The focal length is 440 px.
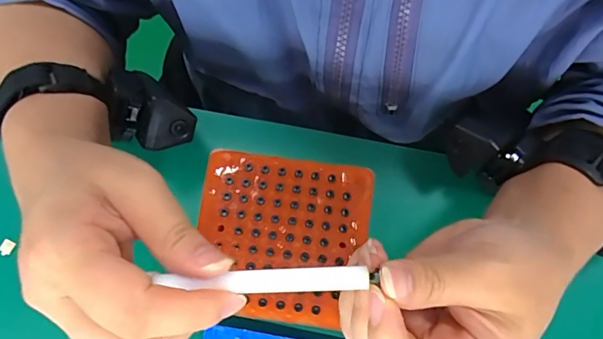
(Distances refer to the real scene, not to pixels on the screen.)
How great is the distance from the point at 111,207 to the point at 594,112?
260 mm

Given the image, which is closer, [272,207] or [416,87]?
[272,207]

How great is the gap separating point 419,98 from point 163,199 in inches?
6.89

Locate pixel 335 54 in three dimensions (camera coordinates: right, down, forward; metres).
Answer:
(0.021, -0.070, 0.265)

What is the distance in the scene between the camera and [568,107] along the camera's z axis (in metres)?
0.26

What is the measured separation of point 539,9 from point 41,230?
9.51 inches

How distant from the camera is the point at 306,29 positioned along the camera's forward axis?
26.1cm

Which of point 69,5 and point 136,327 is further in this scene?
point 69,5

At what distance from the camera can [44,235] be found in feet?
0.50

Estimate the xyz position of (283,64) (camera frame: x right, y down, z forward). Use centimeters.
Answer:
(-1.2, -7.1, 29.6)

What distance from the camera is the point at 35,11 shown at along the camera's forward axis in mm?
270

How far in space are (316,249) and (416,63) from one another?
124 millimetres

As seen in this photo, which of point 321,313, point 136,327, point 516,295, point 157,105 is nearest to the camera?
point 136,327

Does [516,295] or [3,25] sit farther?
[3,25]

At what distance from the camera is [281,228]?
229 mm

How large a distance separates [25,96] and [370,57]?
0.625 feet

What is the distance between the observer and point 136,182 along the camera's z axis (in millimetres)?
174

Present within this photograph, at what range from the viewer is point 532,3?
0.713 ft

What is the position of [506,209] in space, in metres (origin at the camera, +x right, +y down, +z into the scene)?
(0.108, 0.021, 0.231)

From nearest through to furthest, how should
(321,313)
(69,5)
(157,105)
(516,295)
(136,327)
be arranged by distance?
(136,327)
(516,295)
(321,313)
(157,105)
(69,5)

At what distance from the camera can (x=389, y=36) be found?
0.818 ft

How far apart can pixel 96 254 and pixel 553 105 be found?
26.9 centimetres

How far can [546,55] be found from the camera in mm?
270
